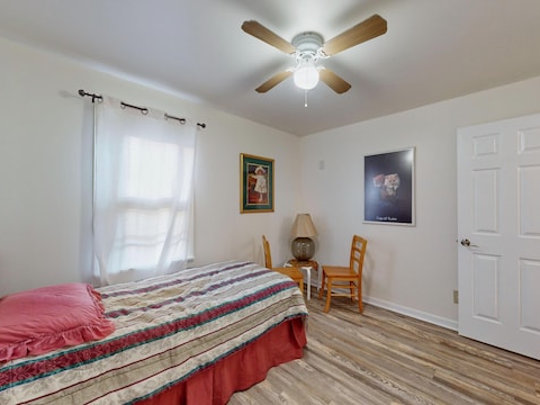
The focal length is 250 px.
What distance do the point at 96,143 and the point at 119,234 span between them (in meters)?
0.81

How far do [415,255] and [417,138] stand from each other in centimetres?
137

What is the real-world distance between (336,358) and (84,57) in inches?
127

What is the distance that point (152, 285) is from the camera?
208cm

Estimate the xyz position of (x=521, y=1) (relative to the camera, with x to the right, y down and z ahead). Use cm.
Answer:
(140, -112, 137)

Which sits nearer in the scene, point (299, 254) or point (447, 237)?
point (447, 237)

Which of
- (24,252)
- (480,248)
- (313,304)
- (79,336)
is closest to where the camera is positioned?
(79,336)

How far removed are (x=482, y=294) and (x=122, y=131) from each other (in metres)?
3.68

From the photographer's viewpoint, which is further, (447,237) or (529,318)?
(447,237)

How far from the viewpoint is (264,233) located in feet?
11.9

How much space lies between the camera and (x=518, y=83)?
89.1 inches

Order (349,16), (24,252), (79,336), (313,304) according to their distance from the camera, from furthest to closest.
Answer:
(313,304) → (24,252) → (349,16) → (79,336)

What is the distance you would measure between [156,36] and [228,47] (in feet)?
1.59

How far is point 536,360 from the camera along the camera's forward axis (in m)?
2.07

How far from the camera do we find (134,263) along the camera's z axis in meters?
2.33

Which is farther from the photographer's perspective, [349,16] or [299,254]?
[299,254]

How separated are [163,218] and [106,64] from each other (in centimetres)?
142

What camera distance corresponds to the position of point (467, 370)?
6.40ft

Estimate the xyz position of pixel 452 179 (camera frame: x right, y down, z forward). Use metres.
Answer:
(1.96, -0.25, 2.64)

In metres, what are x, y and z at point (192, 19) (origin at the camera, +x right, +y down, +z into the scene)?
(-0.47, -1.13, 1.55)

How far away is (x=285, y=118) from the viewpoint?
330 cm

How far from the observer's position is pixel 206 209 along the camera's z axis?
9.84 feet

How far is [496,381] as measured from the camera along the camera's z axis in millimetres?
1826
